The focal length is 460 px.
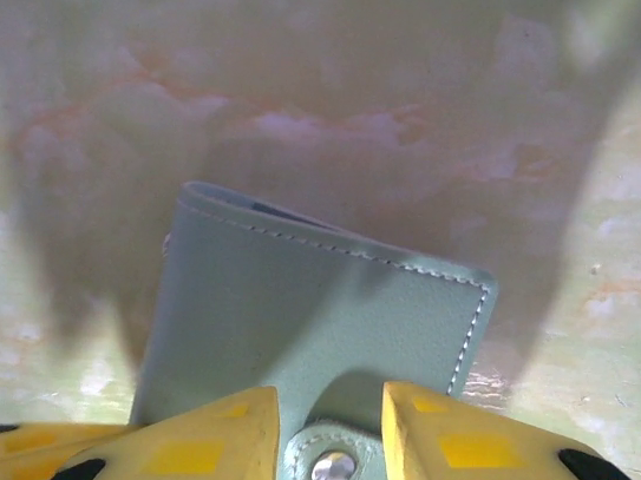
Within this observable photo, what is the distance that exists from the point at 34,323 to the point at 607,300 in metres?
0.158

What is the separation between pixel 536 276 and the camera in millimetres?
116

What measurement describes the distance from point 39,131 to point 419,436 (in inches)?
4.73

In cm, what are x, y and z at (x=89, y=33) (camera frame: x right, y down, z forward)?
(-5.9, -5.3, 11.5)

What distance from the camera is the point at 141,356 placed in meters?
0.133

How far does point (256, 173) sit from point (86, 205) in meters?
0.049

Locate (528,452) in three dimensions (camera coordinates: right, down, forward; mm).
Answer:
(29, 30, 64)

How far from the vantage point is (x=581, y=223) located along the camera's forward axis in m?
0.112

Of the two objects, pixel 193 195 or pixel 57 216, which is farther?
pixel 57 216

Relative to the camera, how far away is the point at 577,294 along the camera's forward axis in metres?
0.115

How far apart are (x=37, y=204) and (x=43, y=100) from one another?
2.8 cm

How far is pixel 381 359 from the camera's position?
0.103 metres

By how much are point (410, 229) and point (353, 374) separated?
0.126 ft

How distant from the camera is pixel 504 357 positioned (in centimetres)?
12.1

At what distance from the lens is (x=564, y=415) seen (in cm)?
12.3

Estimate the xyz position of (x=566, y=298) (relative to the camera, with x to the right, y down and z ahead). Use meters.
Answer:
(0.062, 0.015, 0.116)

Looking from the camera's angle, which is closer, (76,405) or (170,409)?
(170,409)

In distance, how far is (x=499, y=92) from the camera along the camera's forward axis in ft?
0.352

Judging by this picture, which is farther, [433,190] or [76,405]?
[76,405]

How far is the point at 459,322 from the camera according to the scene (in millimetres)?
102

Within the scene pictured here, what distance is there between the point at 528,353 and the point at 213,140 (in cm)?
9.9
